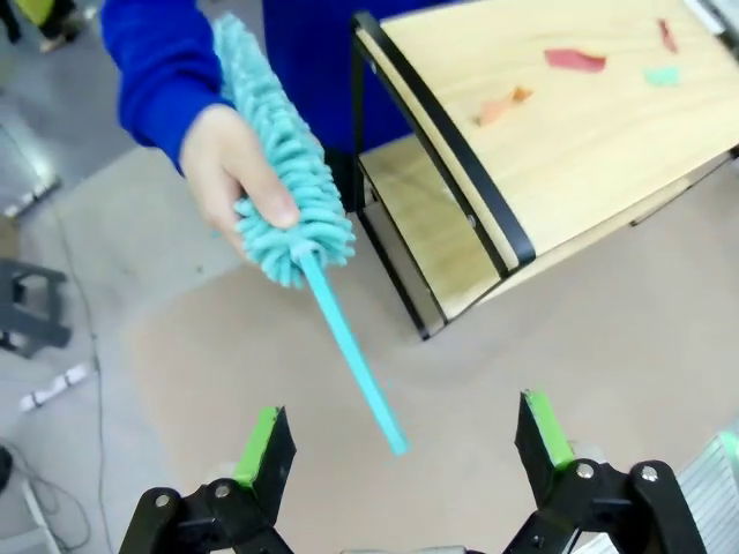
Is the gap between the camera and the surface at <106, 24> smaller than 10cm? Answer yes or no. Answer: no
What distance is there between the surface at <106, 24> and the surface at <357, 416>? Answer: about 53.9cm
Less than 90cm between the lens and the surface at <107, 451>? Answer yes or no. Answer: no
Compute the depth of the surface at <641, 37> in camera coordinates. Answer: about 27.4cm
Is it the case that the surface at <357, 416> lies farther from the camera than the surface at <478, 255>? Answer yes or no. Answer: yes
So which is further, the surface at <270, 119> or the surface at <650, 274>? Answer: the surface at <650, 274>
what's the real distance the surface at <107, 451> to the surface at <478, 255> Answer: about 159.3cm
